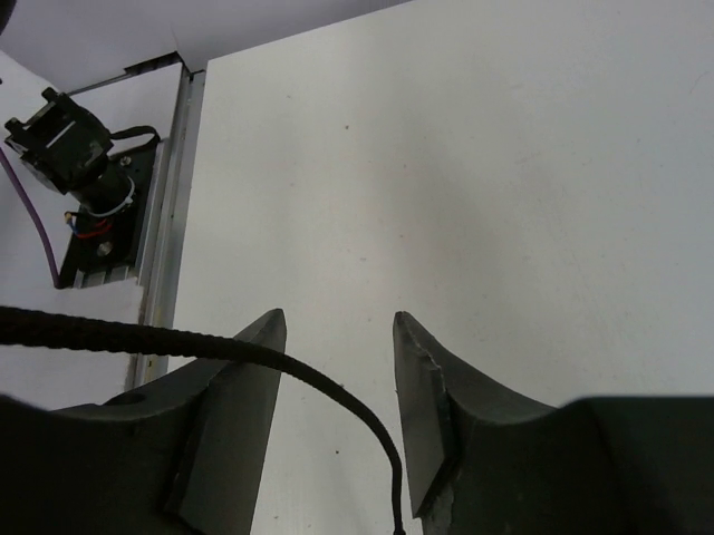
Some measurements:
between the point at (568, 305) and the point at (213, 100) which is further from camera -> point at (213, 100)
does the point at (646, 167) sit further than 0.3 m away from the lens
Reply YES or NO. -> YES
the depth at the point at (665, 311)? Report lengths in metres. Leave out the unit. -> 0.342
So how far away from us is the point at (567, 173) in this picture? Report lengths in metres. Leave out the unit. -> 0.432
Checking: how far is the point at (141, 253) from my camera right now? Report lengths in metres. Leave out the unit. -> 0.508
depth of the point at (202, 430)
Report lengths in metres. Leave out the unit. -> 0.073
